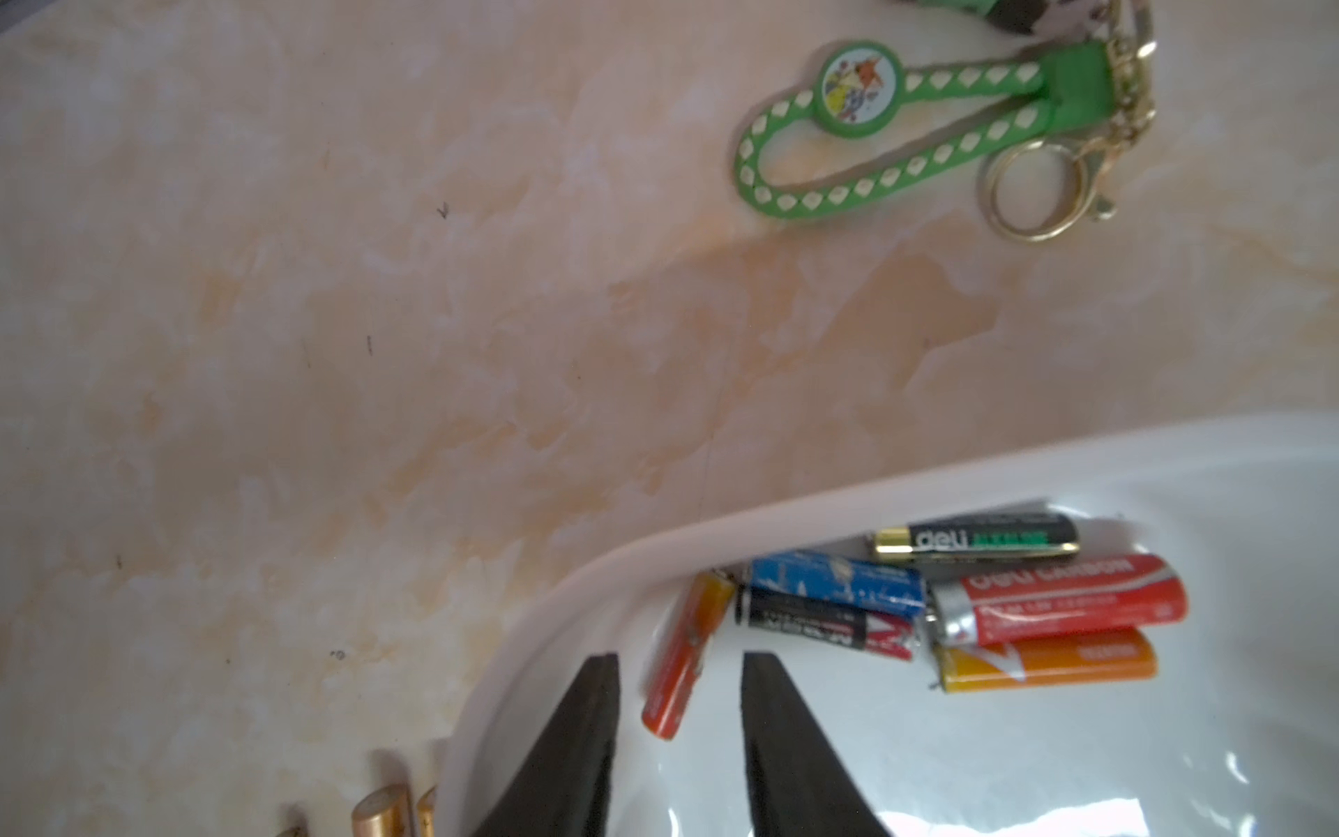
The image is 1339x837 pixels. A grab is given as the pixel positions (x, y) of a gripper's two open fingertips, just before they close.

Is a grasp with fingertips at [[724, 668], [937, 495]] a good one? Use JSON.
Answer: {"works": false, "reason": "slips"}

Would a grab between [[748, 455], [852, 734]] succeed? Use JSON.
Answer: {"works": true}

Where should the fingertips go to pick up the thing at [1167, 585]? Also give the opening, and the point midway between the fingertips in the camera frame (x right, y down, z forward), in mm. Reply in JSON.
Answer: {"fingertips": [[836, 465], [888, 696]], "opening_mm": 56, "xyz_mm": [48, 40, 121]}

